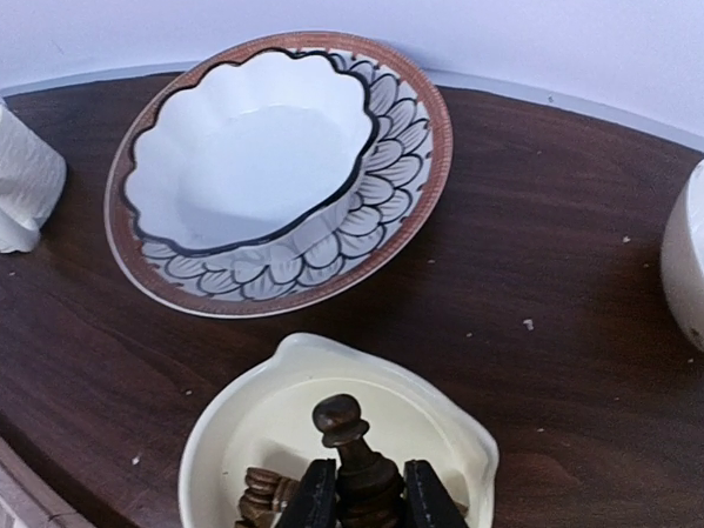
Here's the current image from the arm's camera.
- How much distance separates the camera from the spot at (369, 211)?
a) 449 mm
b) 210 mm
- b
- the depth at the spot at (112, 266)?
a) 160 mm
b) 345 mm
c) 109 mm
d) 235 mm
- d
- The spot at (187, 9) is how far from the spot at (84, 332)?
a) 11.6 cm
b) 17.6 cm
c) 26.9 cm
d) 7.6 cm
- c
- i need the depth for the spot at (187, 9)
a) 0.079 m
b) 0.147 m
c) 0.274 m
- c
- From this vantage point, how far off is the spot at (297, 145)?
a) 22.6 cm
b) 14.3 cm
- a
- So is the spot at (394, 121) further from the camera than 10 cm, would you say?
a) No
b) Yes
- b
